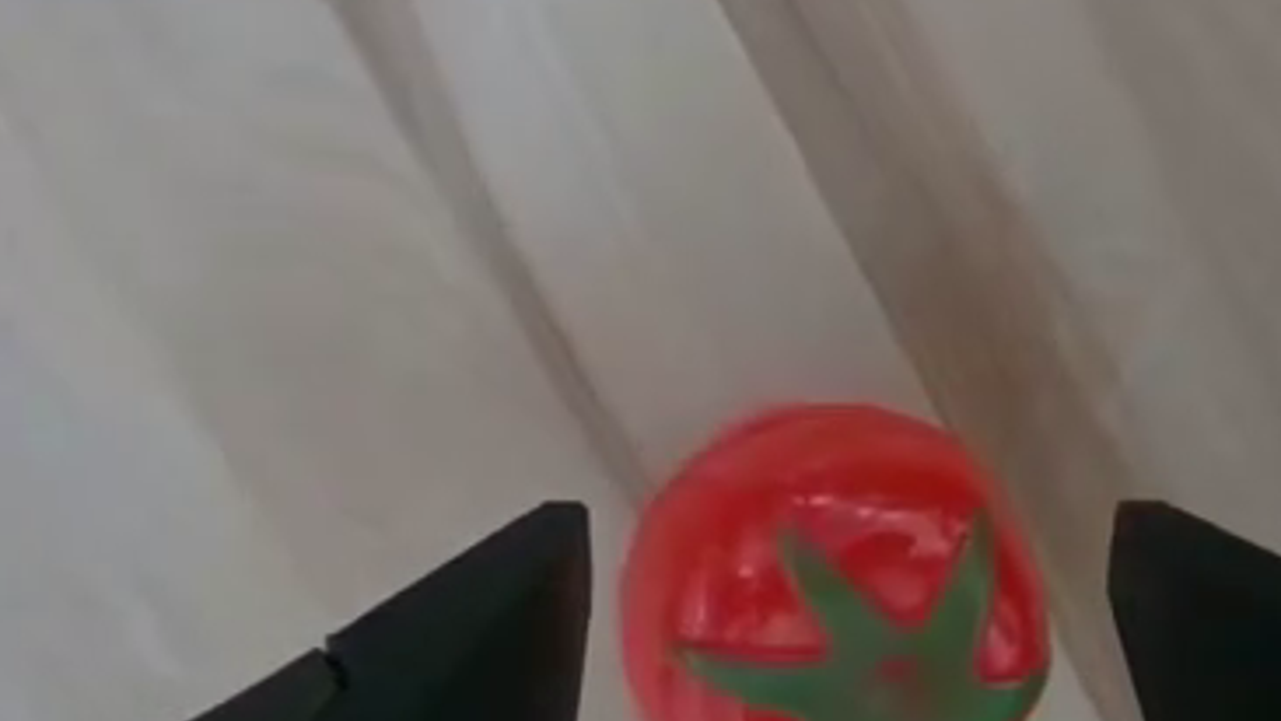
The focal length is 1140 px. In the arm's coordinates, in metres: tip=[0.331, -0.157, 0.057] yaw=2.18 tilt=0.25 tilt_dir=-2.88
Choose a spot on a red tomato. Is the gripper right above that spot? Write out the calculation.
Red tomato: pixel (834, 617)
Going straight down, the gripper lands at: (836, 517)
Error right in the picture ≈ -0.001 m
Error up in the picture ≈ -0.012 m
Picture right, in the arm's axes = (cos(yaw), sin(yaw)) = (cos(2.18), sin(2.18)) = (-0.572, 0.820)
Picture up, in the arm's axes = (-sin(yaw), cos(yaw)) = (-0.820, -0.572)
Move = error right × picture right + error up × picture up = -0.001 × (-0.572, 0.820) + (-0.012) × (-0.820, -0.572) = (0.010, 0.006) m
New position = tip + move = (0.331, -0.157) + (0.010, 0.006) = (0.341, -0.151) m
Distance to move = √(0.010² + 0.006²) = 0.012 m
Lined up (within 0.02 m)? 0.012 < 0.02, so yes
